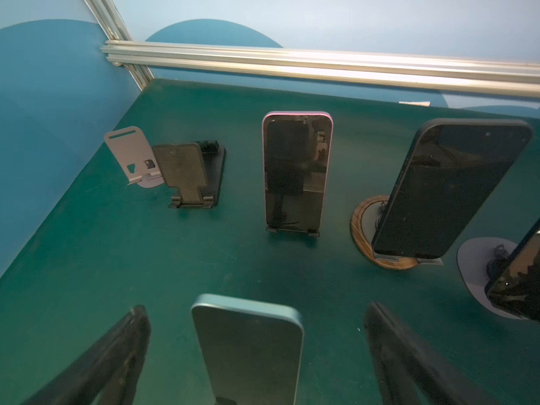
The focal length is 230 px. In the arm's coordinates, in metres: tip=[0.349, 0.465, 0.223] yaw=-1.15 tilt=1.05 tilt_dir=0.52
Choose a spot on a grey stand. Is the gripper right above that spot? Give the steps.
Grey stand: pixel (477, 249)
Going straight down, the gripper lands at: (264, 323)
Error right in the picture ~ 0.242 m
Error up in the picture ~ 0.077 m
Picture right, in the arm's axes = (cos(yaw), sin(yaw)) = (cos(-1.15), sin(-1.15)) = (0.408, -0.913)
Picture up, in the arm's axes = (-sin(yaw), cos(yaw)) = (0.913, 0.408)
Move = error right * picture right + error up * picture up = 0.242 * (0.408, -0.913) + 0.077 * (0.913, 0.408) = (0.169, -0.190) m
New position = tip + move = (0.349, 0.465) + (0.169, -0.190) = (0.518, 0.275) m
Length of the move = sqrt(0.169**2 + (-0.190)**2) = 0.254 m
Lined up (within 0.02 m)? 0.254 >= 0.02, so no
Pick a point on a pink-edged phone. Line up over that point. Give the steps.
Pink-edged phone: pixel (296, 132)
Going straight down, the gripper lands at: (264, 323)
Error right in the picture ~ 0.037 m
Error up in the picture ~ 0.161 m
Picture right, in the arm's axes = (cos(yaw), sin(yaw)) = (cos(-1.15), sin(-1.15)) = (0.408, -0.913)
Picture up, in the arm's axes = (-sin(yaw), cos(yaw)) = (0.913, 0.408)
Move = error right * picture right + error up * picture up = 0.037 * (0.408, -0.913) + 0.161 * (0.913, 0.408) = (0.162, 0.032) m
New position = tip + move = (0.349, 0.465) + (0.162, 0.032) = (0.511, 0.497) m
Length of the move = sqrt(0.162**2 + 0.032**2) = 0.165 m
Lined up before moving (within 0.02 m)? 0.165 >= 0.02, so no
